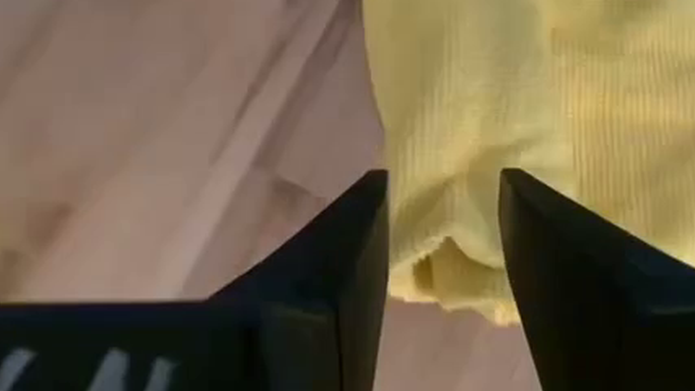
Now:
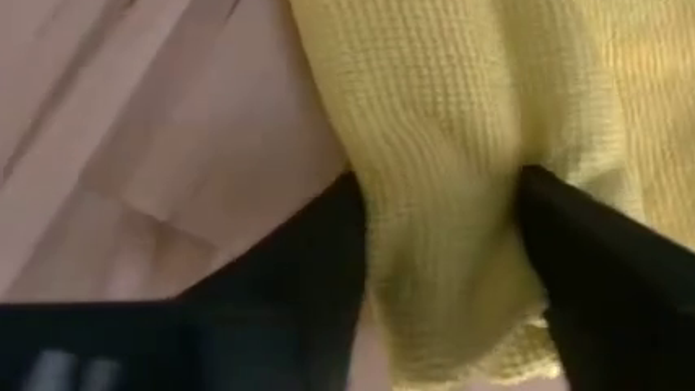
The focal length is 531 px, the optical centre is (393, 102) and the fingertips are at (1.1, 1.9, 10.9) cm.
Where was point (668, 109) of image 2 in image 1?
[643, 146]
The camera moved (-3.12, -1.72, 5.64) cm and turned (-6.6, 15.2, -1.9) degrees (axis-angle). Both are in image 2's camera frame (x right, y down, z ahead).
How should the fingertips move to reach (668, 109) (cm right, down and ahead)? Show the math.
In image 1: (643, 146)
Lens distortion: small
Corrected for the turn = (643, 146) rotated by (6.6, -15.2, 1.9) degrees = (486, 89)
Disparity in x = 486 - 668 = -182 px
Pixels from centre = 486 - 393 = 93 px
Depth = (focal length * move right - pixels from centre * move ahead) / disparity = (531 * (-3.12) - 93 * 5.64) / (-182) = (-1656.72 - 524.52) / (-182) = -2181.24 / (-182) = 12.0 cm
Right of the camera = (x - centre x) * depth / focal length = (668 - 393) * 12.0 / 531 = 6.2 cm
Down from the camera = (y - centre y) * depth / focal length = (109 - 102) * 12.0 / 531 = 0.2 cm
From the fingertips = (right, down, depth) - fingertips = (6.2, 0.2, 12.0) - (1.1, 1.9, 10.9) = (5.1, -1.7, 1.1) cm
Between the fingers? no
